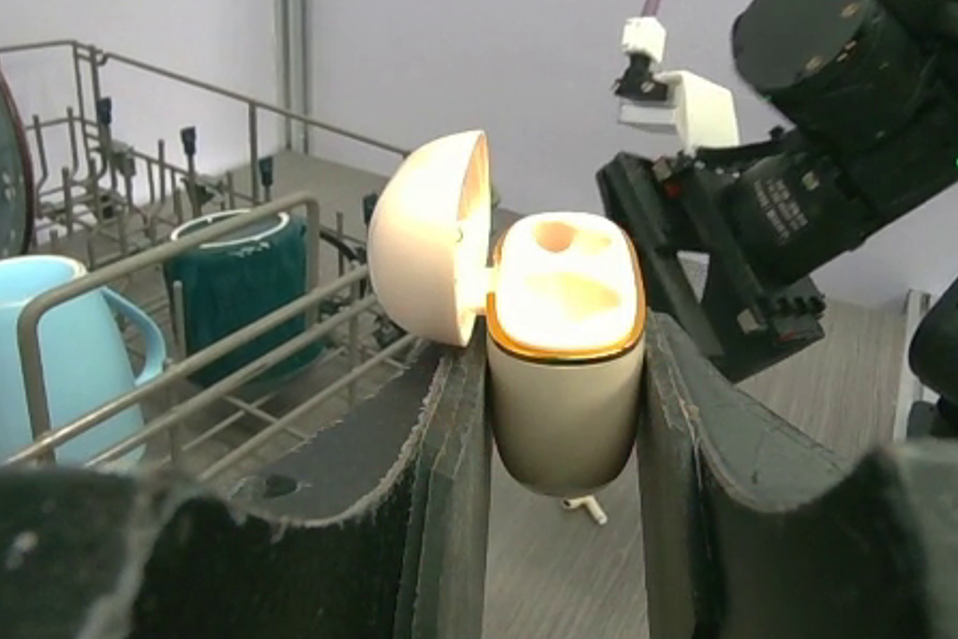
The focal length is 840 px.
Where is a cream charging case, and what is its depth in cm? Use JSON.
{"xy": [556, 294], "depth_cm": 11.9}
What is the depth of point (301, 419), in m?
0.529
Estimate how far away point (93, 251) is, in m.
0.685
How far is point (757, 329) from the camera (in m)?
0.359
